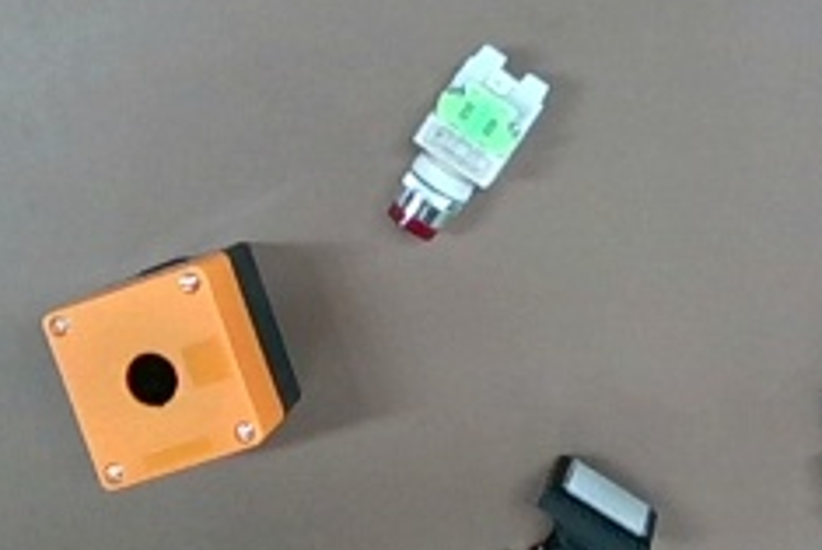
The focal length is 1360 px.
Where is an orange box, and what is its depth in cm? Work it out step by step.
Location: (176, 369)
Edge pixels: (70, 404), (278, 330)
Size in pixels = √((278 - 70)² + (404 - 330)²) = 221 px
True size ≈ 8.9 cm
Depth = focal length × true size / size in pixels = 1360 × 8.9 / 221 = 54.8 cm
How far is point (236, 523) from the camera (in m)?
0.608
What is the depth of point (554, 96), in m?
0.581
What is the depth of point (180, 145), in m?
0.595
